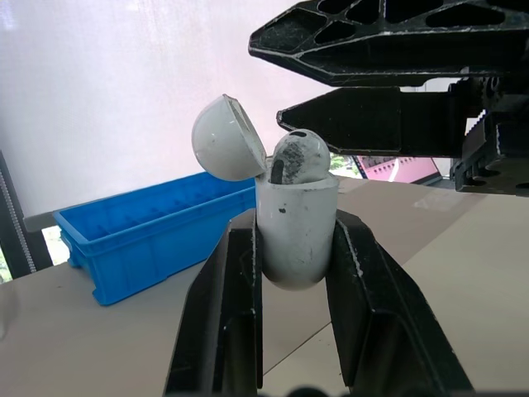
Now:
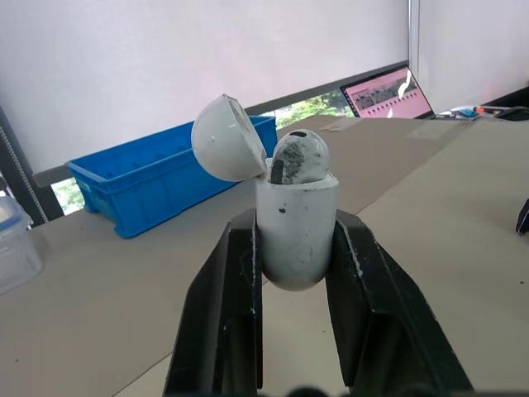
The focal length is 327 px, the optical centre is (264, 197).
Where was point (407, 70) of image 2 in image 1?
hidden
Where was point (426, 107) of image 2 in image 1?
[433, 169]
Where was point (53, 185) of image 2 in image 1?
[44, 230]
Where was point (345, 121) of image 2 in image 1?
[350, 182]
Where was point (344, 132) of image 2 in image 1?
[350, 194]
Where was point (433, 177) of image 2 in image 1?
[443, 260]
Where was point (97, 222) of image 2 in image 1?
[78, 281]
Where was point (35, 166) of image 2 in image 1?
[28, 209]
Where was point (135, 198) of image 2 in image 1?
[117, 262]
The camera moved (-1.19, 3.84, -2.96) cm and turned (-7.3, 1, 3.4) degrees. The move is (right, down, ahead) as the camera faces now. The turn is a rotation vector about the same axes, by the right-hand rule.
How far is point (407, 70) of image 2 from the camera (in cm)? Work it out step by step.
In image 1: hidden, so can't triangulate
Depth by eye ≈ 114.9 cm
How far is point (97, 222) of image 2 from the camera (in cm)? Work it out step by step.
In image 1: (78, 281)
Lens distortion: small
With the camera's turn undone = (78, 281) rotated by (7.3, -1, -3.4) degrees = (79, 249)
Disparity in y = 249 - 222 = 27 px
Pixels from centre = 249 - 197 = 52 px
Depth = (focal length * move down - pixels from centre * move ahead) / disparity = (327 * 3.84 - 52 * (-2.96)) / 27 = (1255.68 - (-153.92)) / 27 = 1409.6 / 27 = 52.2 cm
